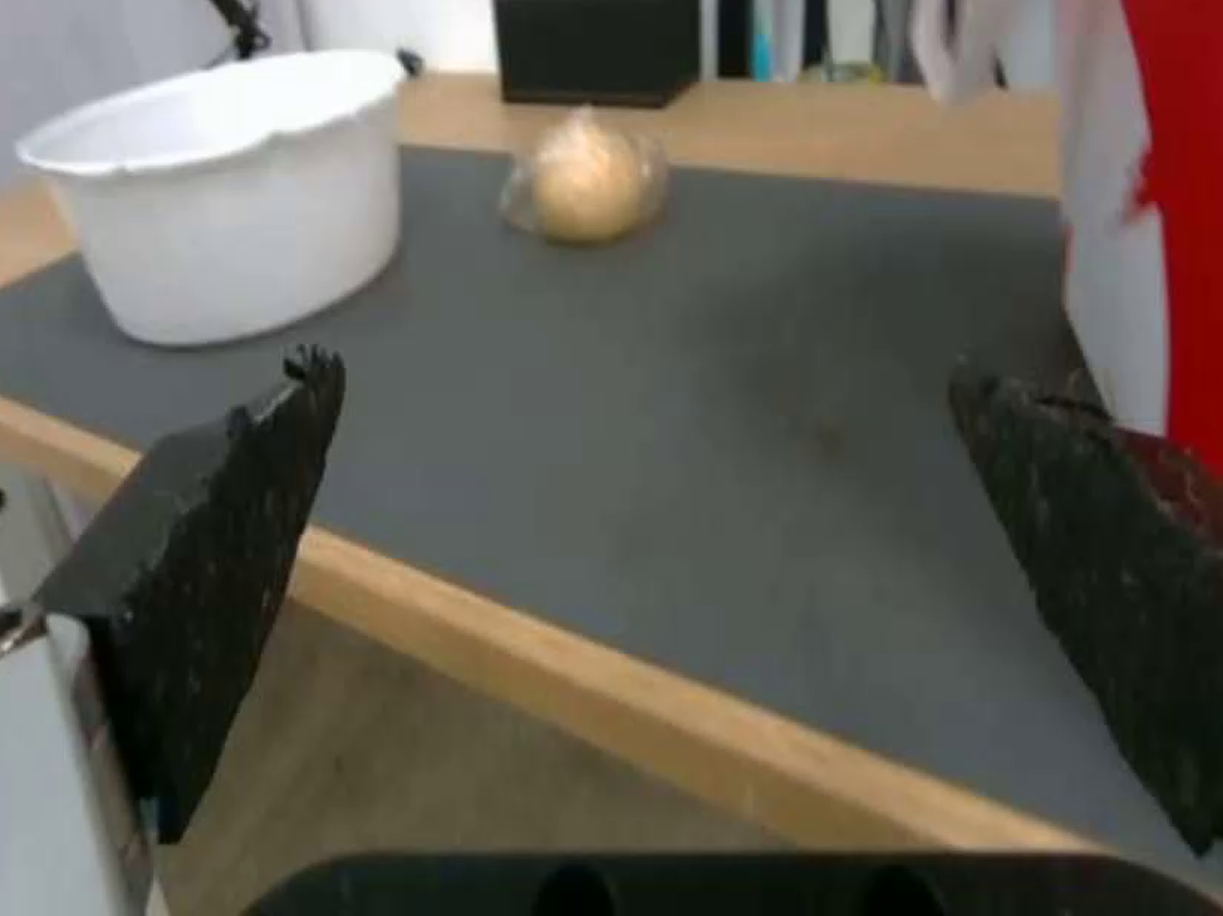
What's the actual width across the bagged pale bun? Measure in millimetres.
94 mm.
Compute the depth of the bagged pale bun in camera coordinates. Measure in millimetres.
487 mm.
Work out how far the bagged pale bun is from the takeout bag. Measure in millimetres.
351 mm.
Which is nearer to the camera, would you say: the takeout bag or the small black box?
The takeout bag.
